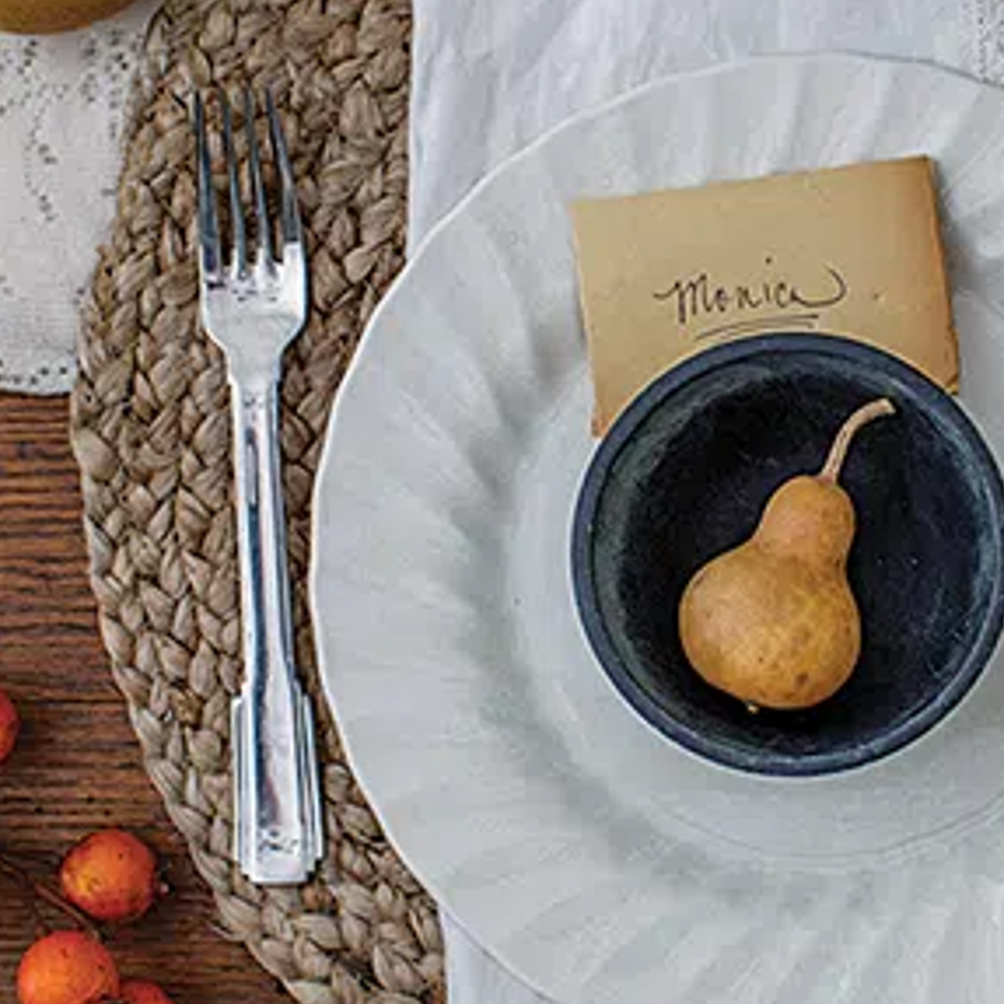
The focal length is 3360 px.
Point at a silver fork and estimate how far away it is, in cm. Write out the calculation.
Pixel: (257, 369)
Edge pixels: (243, 96), (278, 879)
Size in pixels = √((278 - 243)² + (879 - 96)²) = 784 px
Physical size ≈ 19.6 cm
Depth = focal length · physical size / size in pixels = 3360 · 19.6 / 784 = 84.0 cm
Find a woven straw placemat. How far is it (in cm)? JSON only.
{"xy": [355, 197], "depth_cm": 85.0}
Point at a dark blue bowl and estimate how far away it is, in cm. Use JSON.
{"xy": [718, 502], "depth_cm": 81.1}
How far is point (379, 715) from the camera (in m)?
0.82
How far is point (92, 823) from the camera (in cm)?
86.2
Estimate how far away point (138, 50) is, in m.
0.87
